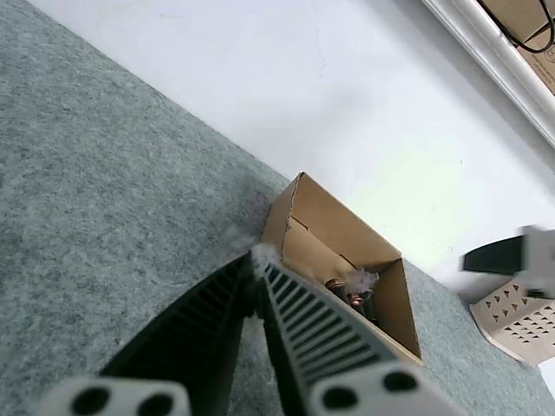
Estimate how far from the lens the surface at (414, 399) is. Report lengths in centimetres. 6.8 cm
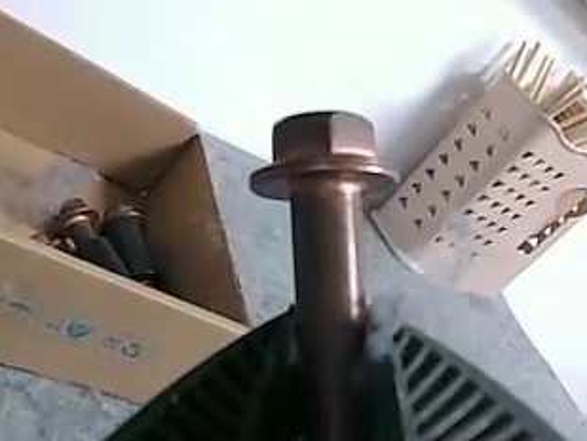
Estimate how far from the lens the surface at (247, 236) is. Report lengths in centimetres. 51.6 cm
